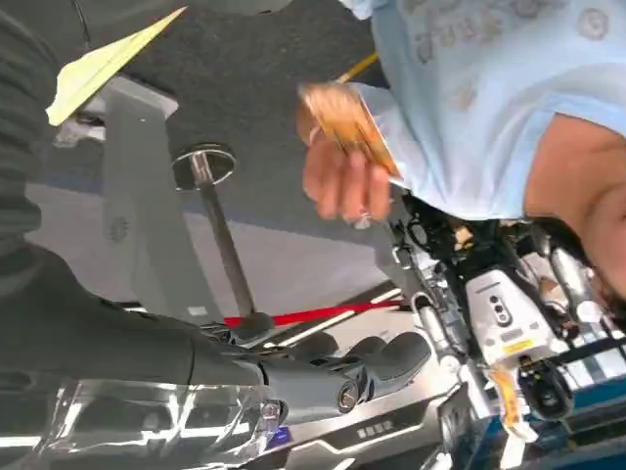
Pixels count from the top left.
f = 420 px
**Which of the spot at (518, 36) and the spot at (443, 290) is the camera farther from?**
spot at (443, 290)

**Estimate depth: the spot at (194, 52). (Unit: m) Number only.**
1.55

**the depth at the spot at (354, 431), in m? Number only.**
7.68

**Of the spot at (413, 274) and the spot at (179, 49), which has the smaller depth?**
spot at (179, 49)

**What's the camera's distance to the spot at (556, 98), in m? Number only.**
0.57

**From the spot at (179, 49), how far is the spot at (518, 36), in m? Number only.**
1.27

